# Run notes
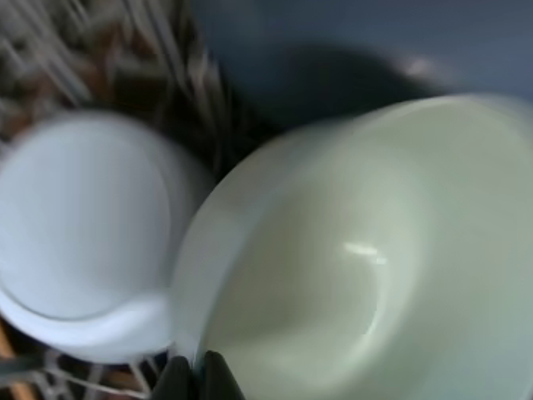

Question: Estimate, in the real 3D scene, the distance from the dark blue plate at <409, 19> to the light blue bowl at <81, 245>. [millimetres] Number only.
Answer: 148

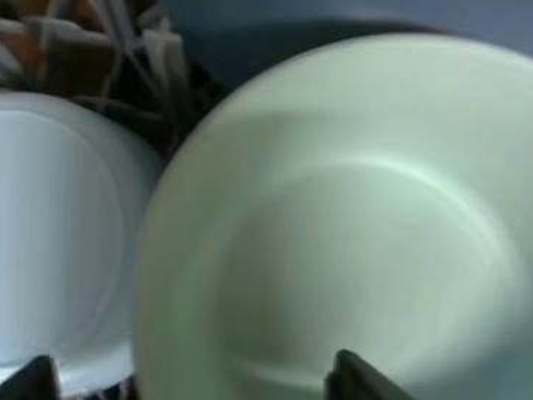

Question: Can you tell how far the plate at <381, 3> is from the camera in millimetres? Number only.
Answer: 142

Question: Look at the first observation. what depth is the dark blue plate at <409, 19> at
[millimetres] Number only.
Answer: 180

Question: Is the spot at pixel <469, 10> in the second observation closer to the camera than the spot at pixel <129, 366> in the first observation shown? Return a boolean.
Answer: True

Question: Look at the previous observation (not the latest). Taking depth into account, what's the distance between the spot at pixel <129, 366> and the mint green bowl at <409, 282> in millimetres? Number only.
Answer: 162

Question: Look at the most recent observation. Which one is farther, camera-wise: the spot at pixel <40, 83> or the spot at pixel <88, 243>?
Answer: spot at pixel <40, 83>

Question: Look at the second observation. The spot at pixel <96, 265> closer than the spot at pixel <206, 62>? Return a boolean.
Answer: True

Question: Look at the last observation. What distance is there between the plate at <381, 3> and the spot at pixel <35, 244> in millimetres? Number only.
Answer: 122

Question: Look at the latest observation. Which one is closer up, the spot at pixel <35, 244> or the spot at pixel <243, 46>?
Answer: spot at pixel <35, 244>

